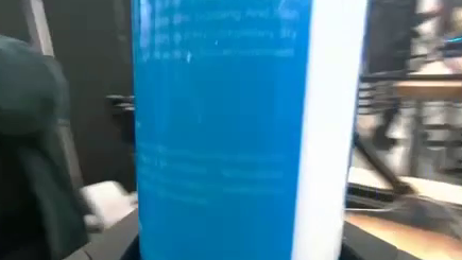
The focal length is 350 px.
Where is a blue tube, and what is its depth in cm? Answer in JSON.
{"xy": [237, 160], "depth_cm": 6.4}
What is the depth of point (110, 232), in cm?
8.3
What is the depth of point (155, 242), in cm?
7.4
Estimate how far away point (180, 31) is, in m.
0.06
